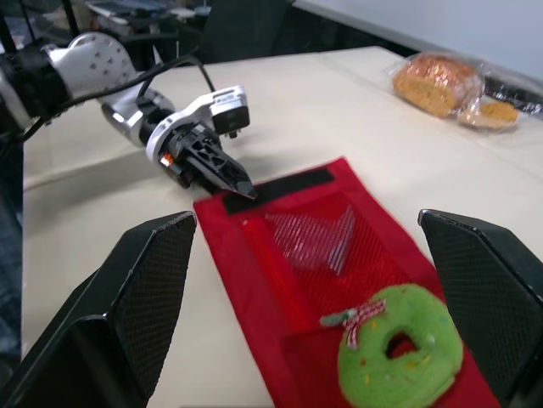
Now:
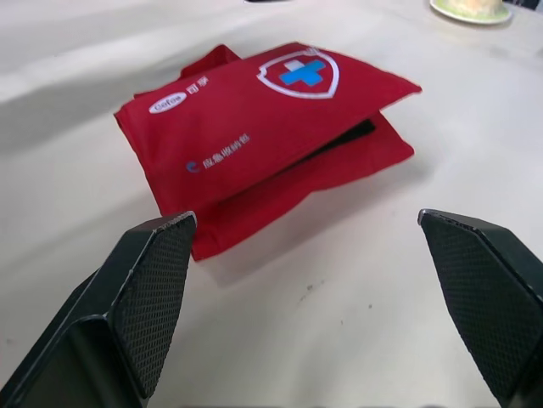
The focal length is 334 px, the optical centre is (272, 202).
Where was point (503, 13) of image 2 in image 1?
out of view
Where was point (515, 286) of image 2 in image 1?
on the gripper
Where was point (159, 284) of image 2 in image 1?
on the gripper
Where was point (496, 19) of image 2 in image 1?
out of view
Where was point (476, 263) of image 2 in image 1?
on the gripper
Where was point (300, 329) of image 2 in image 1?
out of view
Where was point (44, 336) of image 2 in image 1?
on the gripper
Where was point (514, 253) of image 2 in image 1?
on the gripper
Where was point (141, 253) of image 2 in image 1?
on the gripper
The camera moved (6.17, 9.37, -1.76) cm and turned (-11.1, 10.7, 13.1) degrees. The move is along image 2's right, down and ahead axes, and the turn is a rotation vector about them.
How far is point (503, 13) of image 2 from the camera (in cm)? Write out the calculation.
In image 1: out of view, so can't triangulate
Depth ≈ 46.1 cm
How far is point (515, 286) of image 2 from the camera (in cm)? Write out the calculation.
In image 1: it moves with the camera, so can't triangulate
Depth ≈ 6.2 cm
